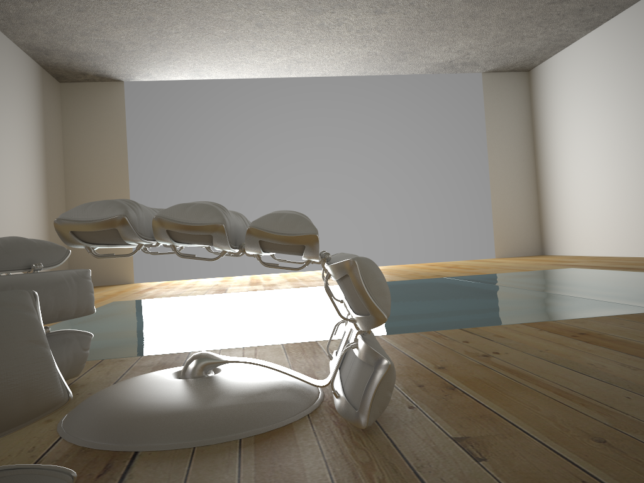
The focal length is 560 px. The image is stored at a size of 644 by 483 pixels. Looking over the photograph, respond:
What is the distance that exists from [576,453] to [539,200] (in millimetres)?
7035

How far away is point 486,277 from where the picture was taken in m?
4.16

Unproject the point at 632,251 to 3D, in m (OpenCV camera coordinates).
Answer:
(3.13, 0.27, 5.61)

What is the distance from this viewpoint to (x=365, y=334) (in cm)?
106

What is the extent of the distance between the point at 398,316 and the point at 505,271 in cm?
264

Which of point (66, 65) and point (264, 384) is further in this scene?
point (66, 65)

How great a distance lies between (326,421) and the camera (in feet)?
3.37

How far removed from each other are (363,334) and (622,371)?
2.08 feet

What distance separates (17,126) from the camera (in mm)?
5348

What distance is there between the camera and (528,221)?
7344 millimetres

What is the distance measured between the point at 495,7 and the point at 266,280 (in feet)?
11.3

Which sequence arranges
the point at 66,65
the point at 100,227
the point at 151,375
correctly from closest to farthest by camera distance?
the point at 100,227 → the point at 151,375 → the point at 66,65

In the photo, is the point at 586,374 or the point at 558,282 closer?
the point at 586,374

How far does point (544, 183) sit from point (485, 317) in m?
5.56

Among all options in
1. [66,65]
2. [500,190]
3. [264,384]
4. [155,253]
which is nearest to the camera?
[264,384]

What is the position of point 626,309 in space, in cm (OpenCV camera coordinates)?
(118, 33, 217)

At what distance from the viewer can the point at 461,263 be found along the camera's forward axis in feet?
21.6

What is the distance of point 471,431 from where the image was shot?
0.93 metres

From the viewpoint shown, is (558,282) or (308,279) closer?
(558,282)

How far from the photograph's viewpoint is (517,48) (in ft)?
21.2

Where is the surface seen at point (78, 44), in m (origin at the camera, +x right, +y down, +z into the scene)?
(-2.41, -1.78, 5.52)

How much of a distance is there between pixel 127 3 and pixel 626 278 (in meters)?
4.32

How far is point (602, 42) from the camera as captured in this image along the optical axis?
19.3ft
